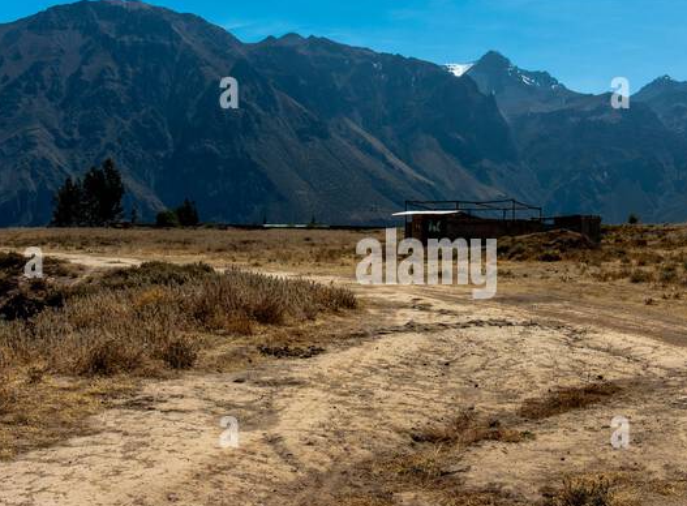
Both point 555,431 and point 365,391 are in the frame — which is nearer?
point 555,431

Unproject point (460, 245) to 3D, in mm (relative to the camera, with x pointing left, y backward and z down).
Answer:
(-6865, -46504, -315)

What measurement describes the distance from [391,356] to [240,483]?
6765 millimetres

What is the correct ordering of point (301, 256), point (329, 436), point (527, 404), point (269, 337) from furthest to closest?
point (301, 256)
point (269, 337)
point (527, 404)
point (329, 436)

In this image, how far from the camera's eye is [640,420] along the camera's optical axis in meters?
10.7

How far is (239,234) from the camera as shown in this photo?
76.3 meters

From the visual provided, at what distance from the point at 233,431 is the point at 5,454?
2525 mm

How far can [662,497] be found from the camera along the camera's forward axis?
7786 mm

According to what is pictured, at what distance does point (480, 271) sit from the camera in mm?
34473

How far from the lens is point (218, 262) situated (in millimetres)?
41982

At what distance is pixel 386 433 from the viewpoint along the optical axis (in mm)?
10481

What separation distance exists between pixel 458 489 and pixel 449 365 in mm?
6139

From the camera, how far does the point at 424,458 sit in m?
9.51

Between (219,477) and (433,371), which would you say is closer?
(219,477)

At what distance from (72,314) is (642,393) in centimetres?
1173

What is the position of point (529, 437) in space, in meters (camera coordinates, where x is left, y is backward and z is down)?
(-2.42, -10.13, 2.39)

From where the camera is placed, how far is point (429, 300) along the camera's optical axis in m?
23.0

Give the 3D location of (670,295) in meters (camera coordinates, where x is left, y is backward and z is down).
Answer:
(-10.78, -25.70, 1.41)

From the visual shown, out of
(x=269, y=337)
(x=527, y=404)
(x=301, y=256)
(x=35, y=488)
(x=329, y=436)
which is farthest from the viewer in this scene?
(x=301, y=256)

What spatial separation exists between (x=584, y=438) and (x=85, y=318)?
1096cm

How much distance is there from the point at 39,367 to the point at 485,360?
7515 millimetres

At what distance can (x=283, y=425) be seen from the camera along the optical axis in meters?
10.5

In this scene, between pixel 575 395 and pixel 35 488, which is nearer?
pixel 35 488
